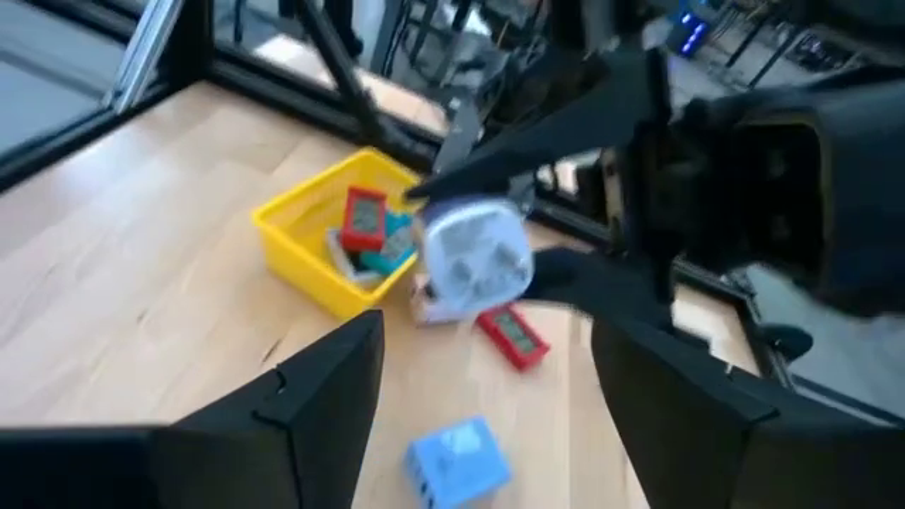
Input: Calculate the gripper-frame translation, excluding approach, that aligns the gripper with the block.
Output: 0.1 inches to the left, then 0.3 inches up
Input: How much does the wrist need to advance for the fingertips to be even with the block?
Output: Roughly 1.2 inches
